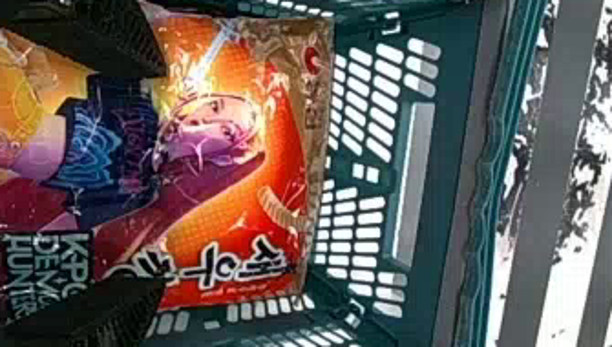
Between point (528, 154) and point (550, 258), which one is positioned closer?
point (528, 154)

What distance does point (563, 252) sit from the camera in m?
1.947

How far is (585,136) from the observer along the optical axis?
1.860 m

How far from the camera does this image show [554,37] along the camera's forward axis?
5.327ft

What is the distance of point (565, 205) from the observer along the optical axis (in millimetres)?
1883

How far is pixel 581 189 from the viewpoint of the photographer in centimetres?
192.8

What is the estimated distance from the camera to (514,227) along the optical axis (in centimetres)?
171.1

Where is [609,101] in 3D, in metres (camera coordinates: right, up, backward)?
(1.474, 0.352, -1.910)

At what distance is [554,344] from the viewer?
2066 mm

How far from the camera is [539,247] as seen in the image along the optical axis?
1.838m

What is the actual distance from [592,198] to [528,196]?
0.554 meters

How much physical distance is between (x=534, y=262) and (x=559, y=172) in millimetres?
432

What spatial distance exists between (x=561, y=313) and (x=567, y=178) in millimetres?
744

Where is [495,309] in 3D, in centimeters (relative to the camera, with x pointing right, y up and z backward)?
(85.0, -61.1, -175.8)

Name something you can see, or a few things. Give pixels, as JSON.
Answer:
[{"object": "lettered snack bag", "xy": [231, 198]}]

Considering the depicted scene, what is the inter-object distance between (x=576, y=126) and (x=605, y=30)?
0.455 meters
